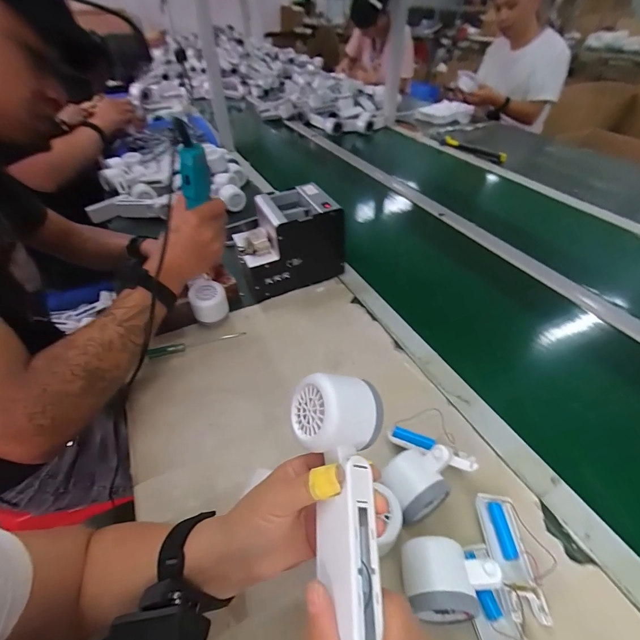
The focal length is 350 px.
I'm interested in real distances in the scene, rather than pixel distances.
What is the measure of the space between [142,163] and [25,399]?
2.668 feet

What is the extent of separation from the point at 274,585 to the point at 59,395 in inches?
11.81

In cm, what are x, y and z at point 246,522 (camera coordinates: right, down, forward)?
(-5.3, 14.6, 25.3)

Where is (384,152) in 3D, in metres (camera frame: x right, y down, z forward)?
(0.246, -0.640, 1.340)

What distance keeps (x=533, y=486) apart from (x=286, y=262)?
1.532ft

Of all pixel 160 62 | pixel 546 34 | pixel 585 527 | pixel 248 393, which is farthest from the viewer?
pixel 160 62

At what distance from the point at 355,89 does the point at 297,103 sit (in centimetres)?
23.2

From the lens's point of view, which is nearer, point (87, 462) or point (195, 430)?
point (195, 430)

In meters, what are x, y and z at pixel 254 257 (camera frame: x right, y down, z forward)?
(-0.113, -0.108, 0.605)

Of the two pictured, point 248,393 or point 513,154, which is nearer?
point 248,393

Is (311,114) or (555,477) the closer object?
(555,477)

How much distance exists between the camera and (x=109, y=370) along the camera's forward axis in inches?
16.36

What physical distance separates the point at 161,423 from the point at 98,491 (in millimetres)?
269

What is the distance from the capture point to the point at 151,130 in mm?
1175

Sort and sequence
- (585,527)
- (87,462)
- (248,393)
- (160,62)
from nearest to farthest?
(585,527) < (248,393) < (87,462) < (160,62)

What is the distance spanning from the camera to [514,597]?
1.046 ft

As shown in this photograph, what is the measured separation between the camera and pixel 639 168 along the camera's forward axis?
4.626ft

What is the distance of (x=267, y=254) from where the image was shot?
604mm

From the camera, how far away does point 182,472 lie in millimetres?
421

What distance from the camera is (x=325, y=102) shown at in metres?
1.301

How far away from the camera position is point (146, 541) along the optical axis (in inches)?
12.13

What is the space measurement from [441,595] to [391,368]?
27.8 centimetres

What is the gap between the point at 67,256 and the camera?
2.224ft
